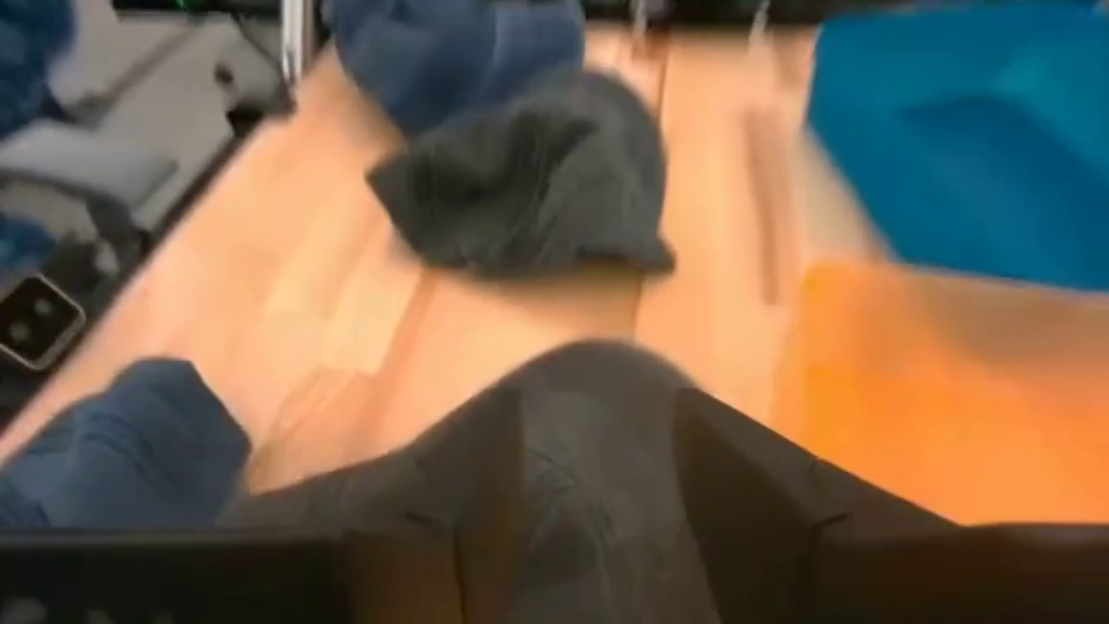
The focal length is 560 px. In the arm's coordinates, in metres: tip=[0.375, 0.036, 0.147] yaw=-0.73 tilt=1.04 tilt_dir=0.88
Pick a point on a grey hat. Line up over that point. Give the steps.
Grey hat: pixel (522, 193)
Spot straight below the gripper: (602, 577)
Error right in the picture ≈ -0.038 m
Error up in the picture ≈ 0.230 m
Picture right, in the arm's axes = (cos(yaw), sin(yaw)) = (cos(-0.73), sin(-0.73)) = (0.745, -0.667)
Picture up, in the arm's axes = (-sin(yaw), cos(yaw)) = (0.667, 0.745)
Move = error right × picture right + error up × picture up = -0.038 × (0.745, -0.667) + 0.230 × (0.667, 0.745) = (0.125, 0.197) m
Target = tip + move = (0.375, 0.036) + (0.125, 0.197) = (0.500, 0.233) m
Distance to move = √(0.125² + 0.197²) = 0.233 m
Lined up already (within 0.02 m)? 0.233 ≥ 0.02, so no
